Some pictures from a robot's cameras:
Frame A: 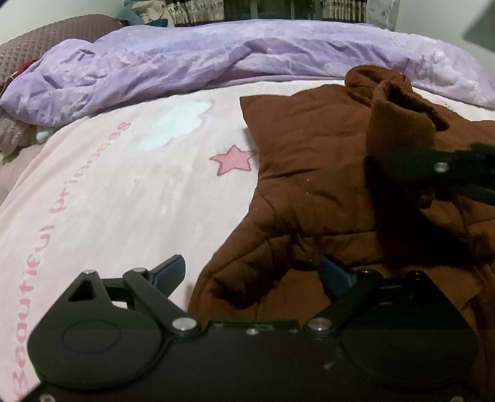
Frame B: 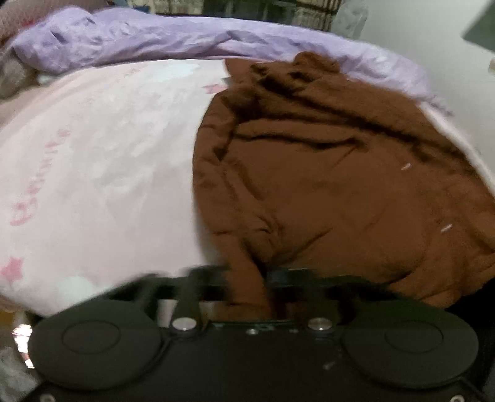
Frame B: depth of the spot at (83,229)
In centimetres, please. The spot at (83,229) sits about 15.2 cm away.
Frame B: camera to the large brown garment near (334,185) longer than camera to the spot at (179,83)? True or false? False.
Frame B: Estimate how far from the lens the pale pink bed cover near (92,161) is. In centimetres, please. Approximately 20.7 cm.
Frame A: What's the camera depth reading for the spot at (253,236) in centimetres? That's 13.1 cm.
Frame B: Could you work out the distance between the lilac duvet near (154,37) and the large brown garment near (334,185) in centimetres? Around 63.2 cm.
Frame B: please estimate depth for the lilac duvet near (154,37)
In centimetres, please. It's roughly 48.1 cm from the lens.
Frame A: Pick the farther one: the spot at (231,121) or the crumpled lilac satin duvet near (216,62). Probably the crumpled lilac satin duvet near (216,62).
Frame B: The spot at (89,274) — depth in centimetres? It's 12.9 cm away.
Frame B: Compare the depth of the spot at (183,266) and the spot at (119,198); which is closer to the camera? That's the spot at (183,266).
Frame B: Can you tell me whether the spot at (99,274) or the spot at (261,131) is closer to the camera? The spot at (99,274) is closest.
